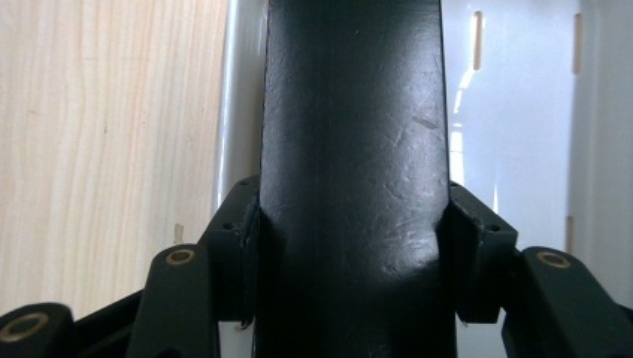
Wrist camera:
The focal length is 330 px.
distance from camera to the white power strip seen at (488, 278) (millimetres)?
This image doesn't seem to have a white power strip in it.
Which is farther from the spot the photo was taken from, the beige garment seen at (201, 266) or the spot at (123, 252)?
I can't see the beige garment here.
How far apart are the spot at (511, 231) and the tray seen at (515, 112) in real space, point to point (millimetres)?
147 mm
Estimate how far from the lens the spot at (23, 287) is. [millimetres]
212 mm
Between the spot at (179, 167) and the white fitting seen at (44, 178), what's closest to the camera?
I can't see the white fitting here.
